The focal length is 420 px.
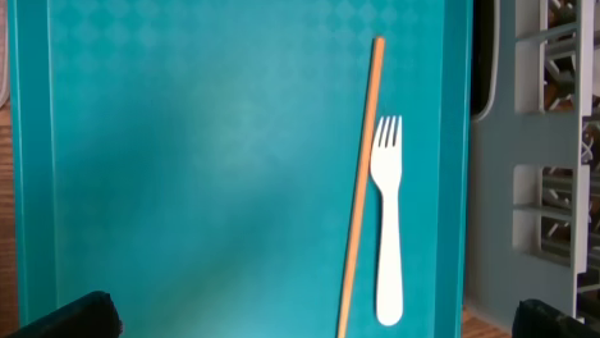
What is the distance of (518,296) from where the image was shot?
11.20 inches

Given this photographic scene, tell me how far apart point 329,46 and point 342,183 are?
99 mm

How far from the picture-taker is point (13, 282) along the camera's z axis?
0.257 m

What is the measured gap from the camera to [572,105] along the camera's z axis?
0.827 ft

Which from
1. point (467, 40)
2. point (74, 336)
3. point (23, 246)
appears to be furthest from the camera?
point (467, 40)

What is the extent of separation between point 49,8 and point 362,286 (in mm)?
278

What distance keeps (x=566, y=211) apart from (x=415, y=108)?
125 mm

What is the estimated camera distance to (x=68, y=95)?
0.256 meters

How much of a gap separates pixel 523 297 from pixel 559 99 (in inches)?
5.38

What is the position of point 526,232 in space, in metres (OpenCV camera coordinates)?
(0.157, 0.044, 0.280)

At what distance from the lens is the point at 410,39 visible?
31.1 centimetres

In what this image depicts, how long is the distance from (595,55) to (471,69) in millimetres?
85

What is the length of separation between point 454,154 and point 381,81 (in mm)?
81

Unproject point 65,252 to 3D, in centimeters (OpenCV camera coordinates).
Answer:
(-14.5, 5.2, 26.2)

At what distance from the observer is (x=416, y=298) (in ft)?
1.082

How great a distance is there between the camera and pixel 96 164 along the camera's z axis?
263 millimetres

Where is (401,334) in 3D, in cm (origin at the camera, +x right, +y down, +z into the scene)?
(8.1, 13.2, 32.9)

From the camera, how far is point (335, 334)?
31.3 cm

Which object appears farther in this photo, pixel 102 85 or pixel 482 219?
pixel 482 219

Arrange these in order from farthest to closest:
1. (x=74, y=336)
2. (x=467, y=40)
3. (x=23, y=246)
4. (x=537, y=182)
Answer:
(x=467, y=40) > (x=537, y=182) > (x=23, y=246) > (x=74, y=336)

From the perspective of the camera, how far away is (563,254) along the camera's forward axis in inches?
10.21

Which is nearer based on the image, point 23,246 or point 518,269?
point 23,246

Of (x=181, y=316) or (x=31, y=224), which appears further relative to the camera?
(x=181, y=316)
